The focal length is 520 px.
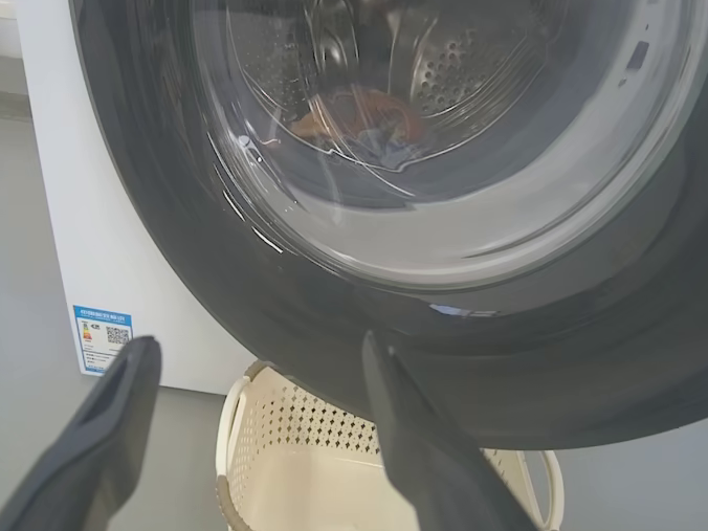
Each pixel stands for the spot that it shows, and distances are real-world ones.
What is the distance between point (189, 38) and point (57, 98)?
0.409 feet

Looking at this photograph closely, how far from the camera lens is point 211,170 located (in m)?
0.399

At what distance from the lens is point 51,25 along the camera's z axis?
35.0 cm

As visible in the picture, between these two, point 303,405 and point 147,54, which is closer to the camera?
point 147,54

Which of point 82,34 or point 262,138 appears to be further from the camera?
point 262,138

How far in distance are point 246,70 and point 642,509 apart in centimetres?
63.2

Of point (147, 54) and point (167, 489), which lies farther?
point (167, 489)

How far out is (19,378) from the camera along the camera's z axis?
567 millimetres

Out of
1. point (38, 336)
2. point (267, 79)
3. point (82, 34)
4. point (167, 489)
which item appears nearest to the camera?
point (82, 34)

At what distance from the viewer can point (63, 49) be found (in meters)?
0.359

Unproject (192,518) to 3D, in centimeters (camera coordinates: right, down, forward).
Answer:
(-15.9, 25.3, 49.1)

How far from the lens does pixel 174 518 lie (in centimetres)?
48.6

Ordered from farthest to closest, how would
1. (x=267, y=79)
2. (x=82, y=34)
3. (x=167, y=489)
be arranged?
(x=167, y=489) > (x=267, y=79) > (x=82, y=34)

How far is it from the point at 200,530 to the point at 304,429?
149 millimetres

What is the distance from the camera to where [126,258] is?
475mm

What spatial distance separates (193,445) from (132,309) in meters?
0.170

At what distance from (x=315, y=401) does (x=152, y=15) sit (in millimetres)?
403

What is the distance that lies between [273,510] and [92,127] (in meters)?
0.413

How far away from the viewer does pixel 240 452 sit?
1.530 ft

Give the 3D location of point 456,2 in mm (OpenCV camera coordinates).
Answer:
(77, -198, 394)

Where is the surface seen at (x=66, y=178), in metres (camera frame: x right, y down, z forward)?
(-0.255, -0.077, 0.422)

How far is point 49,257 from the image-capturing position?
2.369ft

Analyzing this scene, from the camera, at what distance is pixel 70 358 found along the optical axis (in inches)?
23.77
